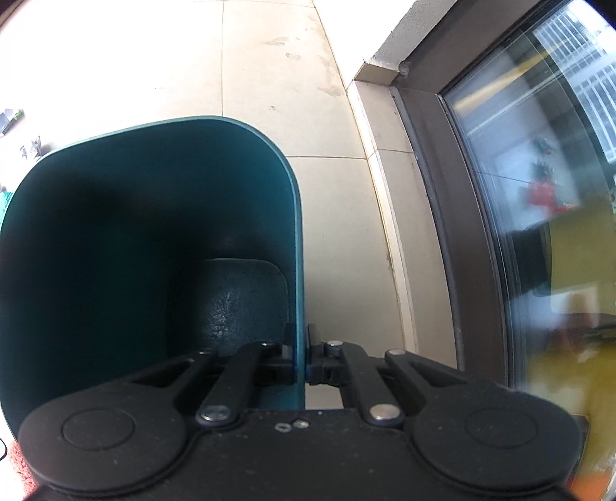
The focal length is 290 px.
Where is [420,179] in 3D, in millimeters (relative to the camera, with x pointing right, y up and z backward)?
(229, 186, -560)

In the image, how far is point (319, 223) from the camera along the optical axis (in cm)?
50.3

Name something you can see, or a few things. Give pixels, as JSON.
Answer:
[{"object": "teal bin", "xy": [135, 185]}]

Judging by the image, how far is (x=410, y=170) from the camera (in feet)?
1.819

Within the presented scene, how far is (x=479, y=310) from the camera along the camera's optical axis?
47.5 cm

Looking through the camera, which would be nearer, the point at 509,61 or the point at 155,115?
the point at 509,61

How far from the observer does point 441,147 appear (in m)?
0.490

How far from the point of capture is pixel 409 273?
0.518 metres

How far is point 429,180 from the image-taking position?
1.775 feet

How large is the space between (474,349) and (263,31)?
0.873m

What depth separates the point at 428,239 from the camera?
54.1cm

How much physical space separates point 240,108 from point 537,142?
52.9 cm

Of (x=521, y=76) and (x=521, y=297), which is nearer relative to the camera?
(x=521, y=76)

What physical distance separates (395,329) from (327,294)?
14.9 centimetres

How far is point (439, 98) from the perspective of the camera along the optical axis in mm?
461

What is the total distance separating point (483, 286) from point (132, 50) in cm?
88.8

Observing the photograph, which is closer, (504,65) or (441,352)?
(504,65)

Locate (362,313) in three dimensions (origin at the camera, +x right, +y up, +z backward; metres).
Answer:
(0.091, -0.077, -0.503)
